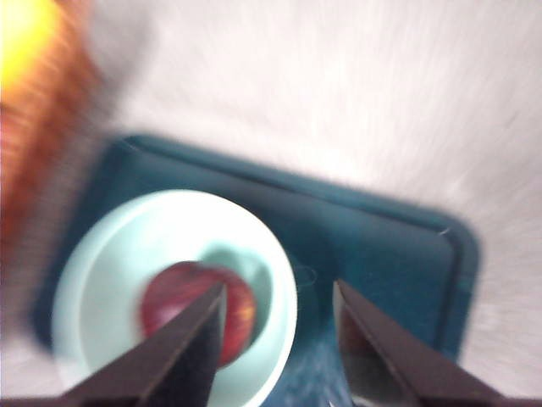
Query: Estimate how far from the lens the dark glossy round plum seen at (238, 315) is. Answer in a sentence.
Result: Along the camera's viewing axis, the dark glossy round plum seen at (238, 315) is 19.7 centimetres out.
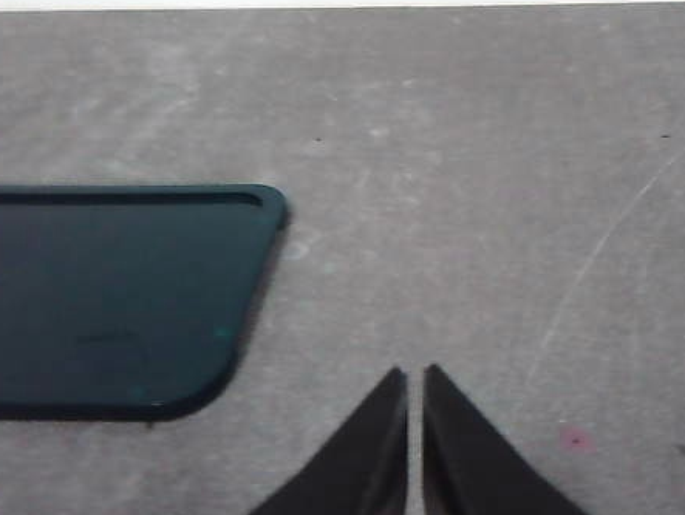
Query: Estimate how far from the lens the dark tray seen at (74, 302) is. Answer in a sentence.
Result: Along the camera's viewing axis, the dark tray seen at (74, 302) is 33.6 centimetres out.
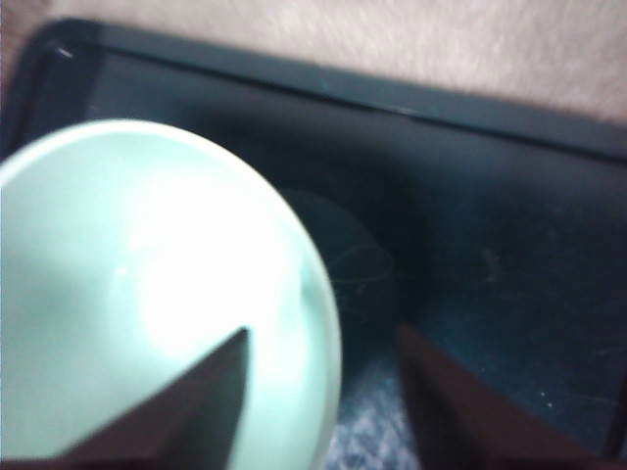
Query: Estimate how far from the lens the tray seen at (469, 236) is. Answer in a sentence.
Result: Along the camera's viewing axis, the tray seen at (469, 236) is 14.4 centimetres out.
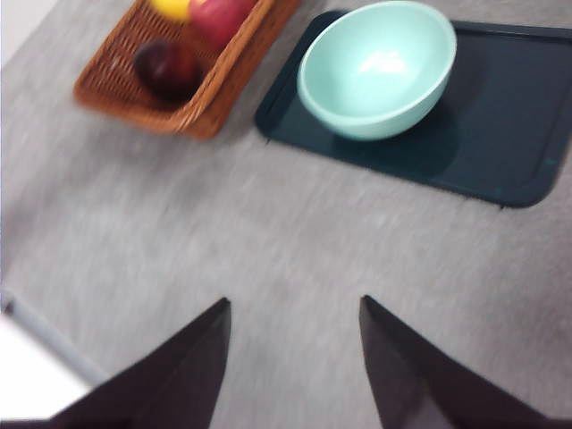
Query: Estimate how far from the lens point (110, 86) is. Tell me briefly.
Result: Along the camera's viewing axis, point (110, 86) is 47.2 centimetres out.
